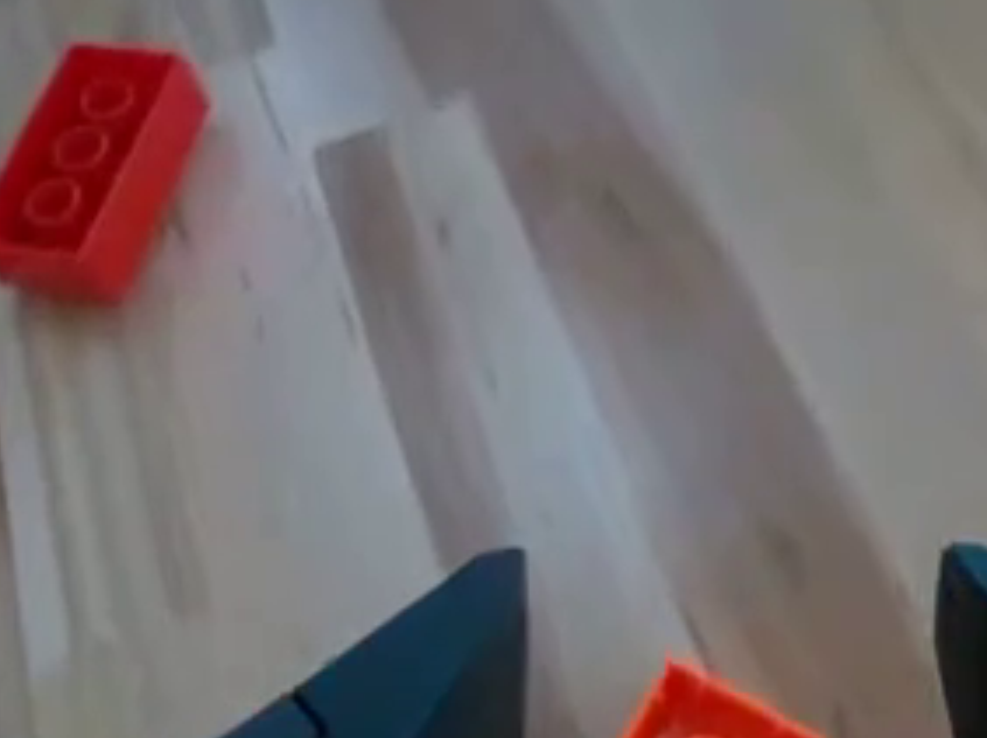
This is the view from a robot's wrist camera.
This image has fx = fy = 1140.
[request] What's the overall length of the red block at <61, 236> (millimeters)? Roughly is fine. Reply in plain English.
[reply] 66 mm.
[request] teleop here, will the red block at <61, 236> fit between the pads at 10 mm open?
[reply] nope
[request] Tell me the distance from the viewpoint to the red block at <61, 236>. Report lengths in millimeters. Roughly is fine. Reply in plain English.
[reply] Roughly 261 mm from the viewpoint.
